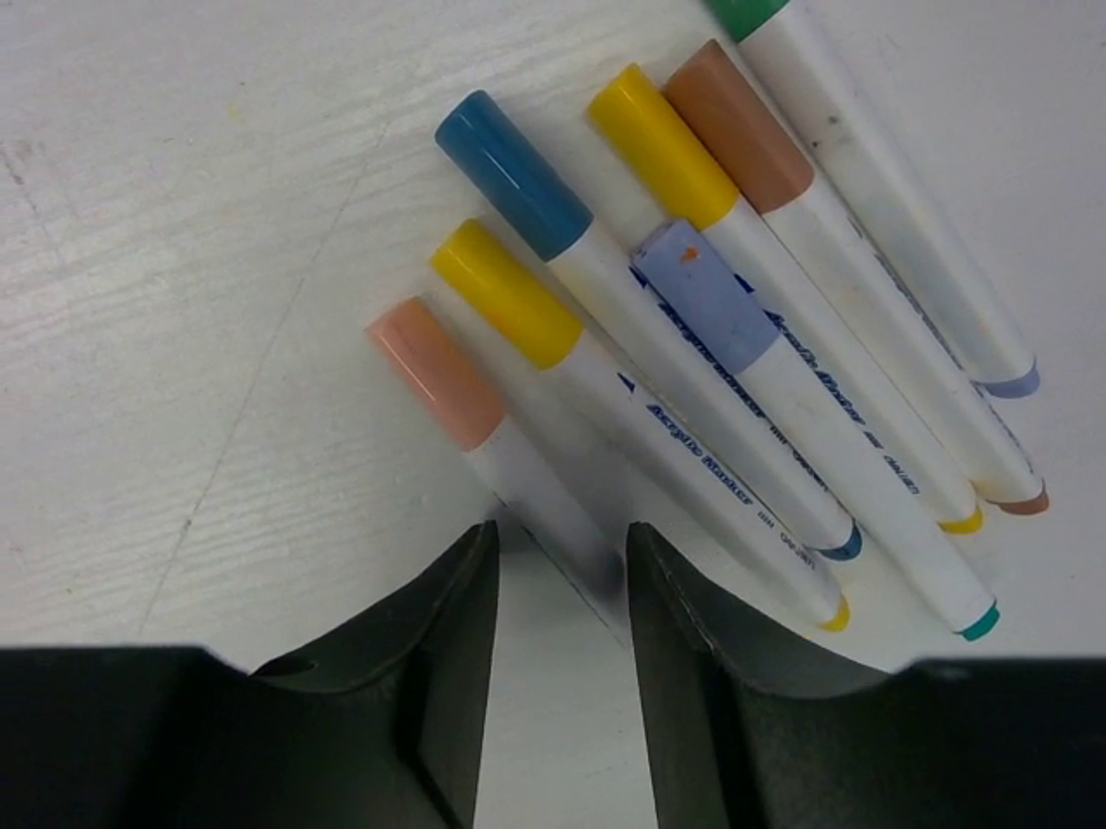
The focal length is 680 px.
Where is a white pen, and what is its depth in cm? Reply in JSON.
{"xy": [474, 263], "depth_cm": 12.3}
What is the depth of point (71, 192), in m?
0.123
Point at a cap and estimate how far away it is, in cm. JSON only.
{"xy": [477, 137], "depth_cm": 11.6}
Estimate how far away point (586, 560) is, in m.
0.154
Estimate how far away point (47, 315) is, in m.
0.130
